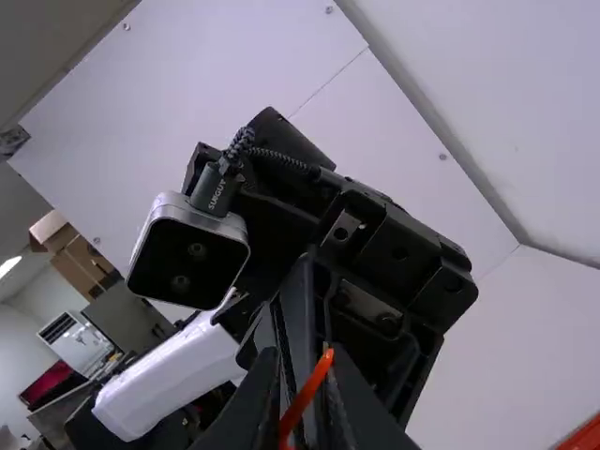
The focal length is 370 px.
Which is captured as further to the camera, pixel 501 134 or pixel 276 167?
pixel 501 134

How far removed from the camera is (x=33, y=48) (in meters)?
0.696

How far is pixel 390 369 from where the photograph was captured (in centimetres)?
14.1

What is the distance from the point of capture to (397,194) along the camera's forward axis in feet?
2.876

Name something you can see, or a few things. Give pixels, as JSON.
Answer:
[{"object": "tie", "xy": [312, 384]}]

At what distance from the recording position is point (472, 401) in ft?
2.168

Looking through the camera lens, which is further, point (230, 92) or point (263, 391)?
point (230, 92)

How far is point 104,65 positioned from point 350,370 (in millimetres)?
913

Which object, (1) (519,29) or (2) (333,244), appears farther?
(1) (519,29)

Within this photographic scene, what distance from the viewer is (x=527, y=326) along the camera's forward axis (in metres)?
0.705

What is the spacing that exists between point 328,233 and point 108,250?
2.740 feet

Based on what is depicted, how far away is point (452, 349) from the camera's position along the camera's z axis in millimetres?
800

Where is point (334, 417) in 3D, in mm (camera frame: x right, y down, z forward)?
(7, 37, 72)

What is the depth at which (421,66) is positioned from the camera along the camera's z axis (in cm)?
76.8

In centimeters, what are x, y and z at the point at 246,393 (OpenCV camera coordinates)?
(-1.0, 3.0, 6.8)

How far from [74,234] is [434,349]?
2955 mm

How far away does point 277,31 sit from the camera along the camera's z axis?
79.5cm

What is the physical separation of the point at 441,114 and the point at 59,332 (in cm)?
570.5
